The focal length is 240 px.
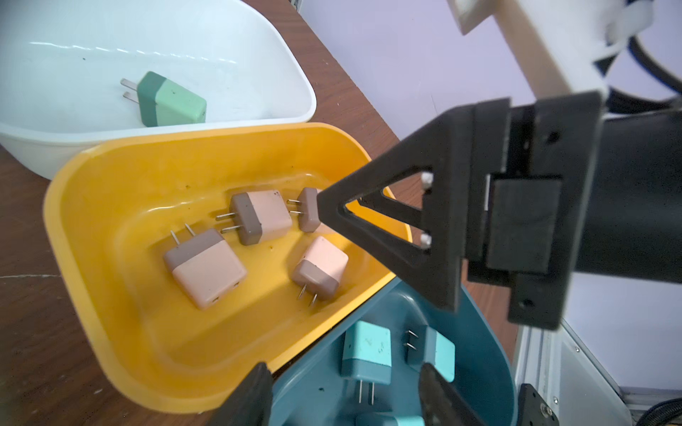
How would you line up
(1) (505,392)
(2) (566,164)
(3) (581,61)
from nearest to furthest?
(2) (566,164) < (3) (581,61) < (1) (505,392)

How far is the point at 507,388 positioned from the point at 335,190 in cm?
25.6

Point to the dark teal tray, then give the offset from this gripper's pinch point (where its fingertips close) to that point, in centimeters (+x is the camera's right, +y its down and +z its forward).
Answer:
(491,354), offset (15.6, 6.8, 15.4)

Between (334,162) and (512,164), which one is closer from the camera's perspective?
(512,164)

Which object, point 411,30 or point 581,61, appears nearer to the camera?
point 581,61

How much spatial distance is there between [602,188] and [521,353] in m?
0.388

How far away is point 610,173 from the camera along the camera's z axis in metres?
0.076

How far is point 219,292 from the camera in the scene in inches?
6.88

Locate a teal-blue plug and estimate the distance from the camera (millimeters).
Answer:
[366, 350], 211 millimeters

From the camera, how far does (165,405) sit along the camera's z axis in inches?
4.45

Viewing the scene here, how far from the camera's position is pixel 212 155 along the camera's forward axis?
0.629ft

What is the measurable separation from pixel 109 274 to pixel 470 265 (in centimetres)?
21.1

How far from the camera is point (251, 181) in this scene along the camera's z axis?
0.809 ft

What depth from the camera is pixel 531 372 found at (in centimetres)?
35.5

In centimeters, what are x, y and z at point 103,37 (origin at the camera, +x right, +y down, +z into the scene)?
(-21.8, -16.7, 22.0)

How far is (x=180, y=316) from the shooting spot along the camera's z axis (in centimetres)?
17.7

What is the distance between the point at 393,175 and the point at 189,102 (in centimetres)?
20.5

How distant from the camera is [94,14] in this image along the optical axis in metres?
0.208

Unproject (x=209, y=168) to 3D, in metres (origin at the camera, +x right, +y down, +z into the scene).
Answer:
(-0.111, -0.049, 0.200)
